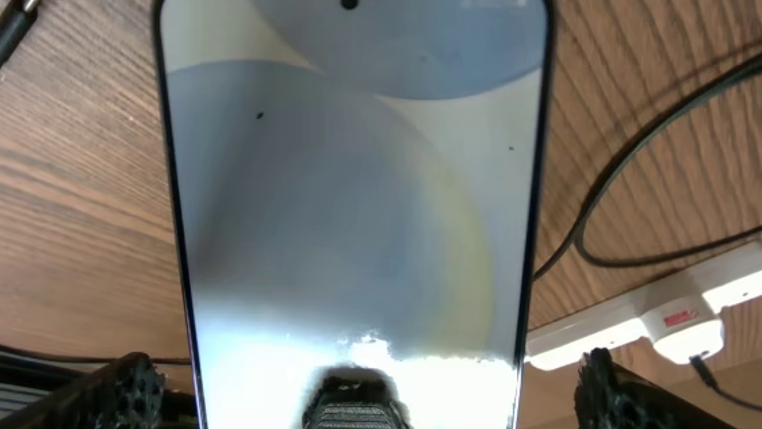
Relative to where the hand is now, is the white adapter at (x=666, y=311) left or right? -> right
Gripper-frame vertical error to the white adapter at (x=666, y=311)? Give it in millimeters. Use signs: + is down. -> 140
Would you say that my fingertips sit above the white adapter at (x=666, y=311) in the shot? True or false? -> False.
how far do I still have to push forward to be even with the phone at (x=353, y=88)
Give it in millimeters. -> 8
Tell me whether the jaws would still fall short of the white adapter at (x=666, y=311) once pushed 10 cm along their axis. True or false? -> True.
